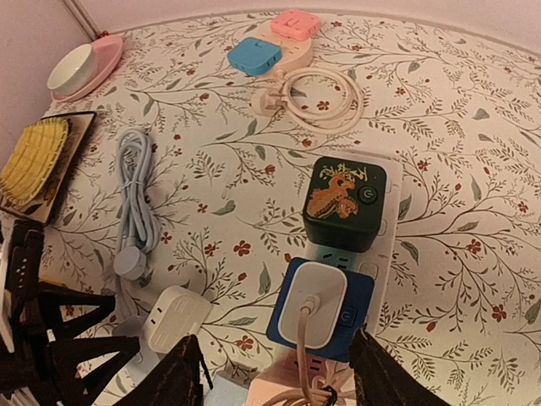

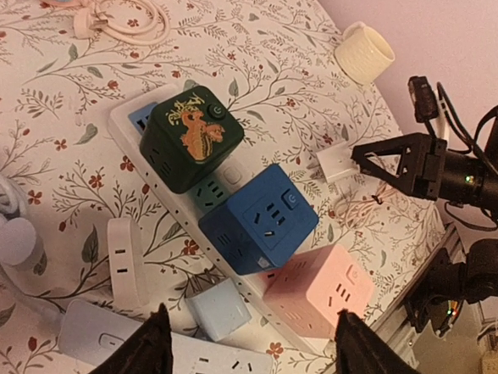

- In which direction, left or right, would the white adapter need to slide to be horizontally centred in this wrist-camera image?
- Right.
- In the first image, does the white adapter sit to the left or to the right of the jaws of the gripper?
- Left.
